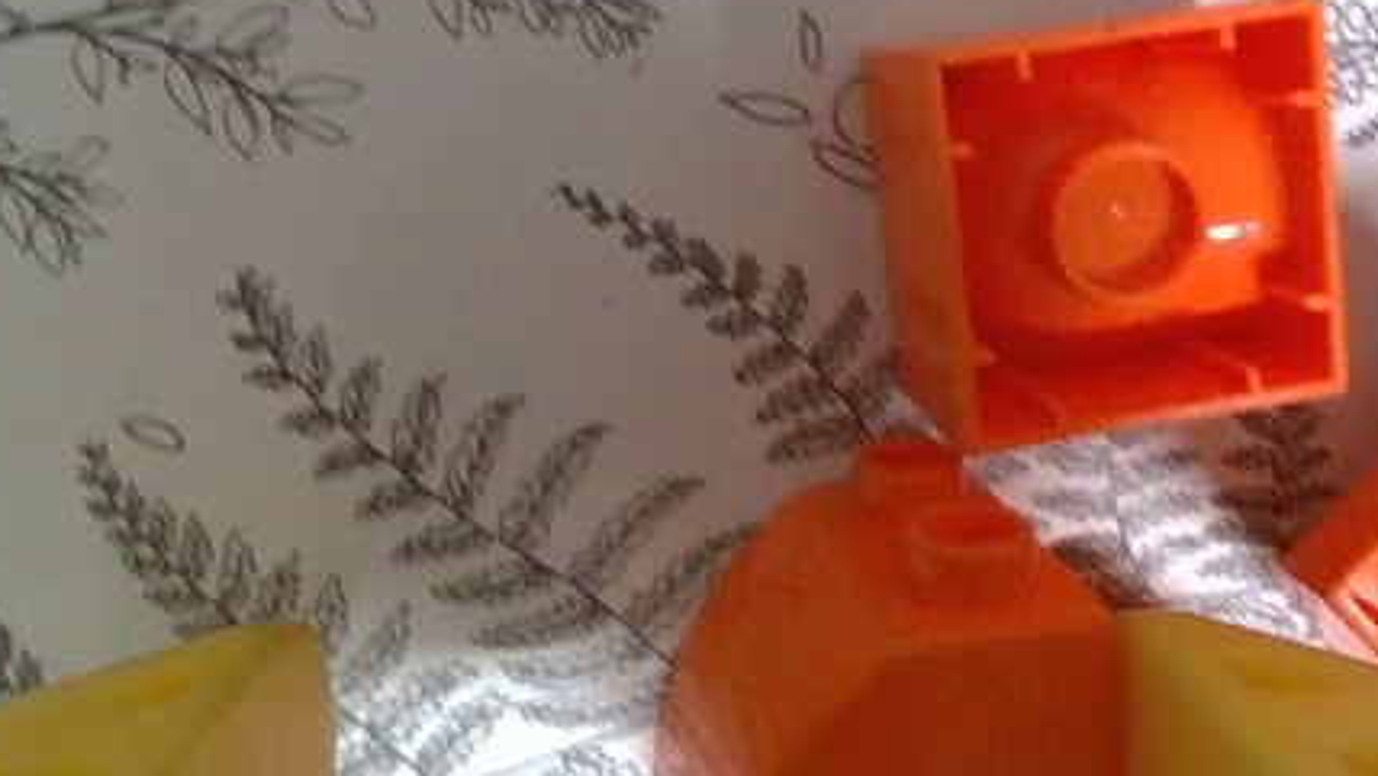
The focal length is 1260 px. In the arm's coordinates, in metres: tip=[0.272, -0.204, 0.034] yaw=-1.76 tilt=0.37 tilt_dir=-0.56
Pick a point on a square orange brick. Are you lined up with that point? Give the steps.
Square orange brick: pixel (1105, 194)
Spot straight below the gripper: (714, 673)
Error right in the image ≈ 0.032 m
Error up in the image ≈ 0.035 m
Image right, in the arm's axes = (cos(yaw), sin(yaw)) = (cos(-1.76), sin(-1.76)) = (-0.188, -0.982)
Image up, in the arm's axes = (-sin(yaw), cos(yaw)) = (0.982, -0.188)
Move = error right * image right + error up * image up = 0.032 * (-0.188, -0.982) + 0.035 * (0.982, -0.188) = (0.028, -0.038) m
Goal = tip + move = (0.272, -0.204) + (0.028, -0.038) = (0.300, -0.242) m
Length of the move = sqrt(0.028^2 + (-0.038)^2) = 0.047 m
Lined up (within 0.02 m)? 0.047 >= 0.02, so no
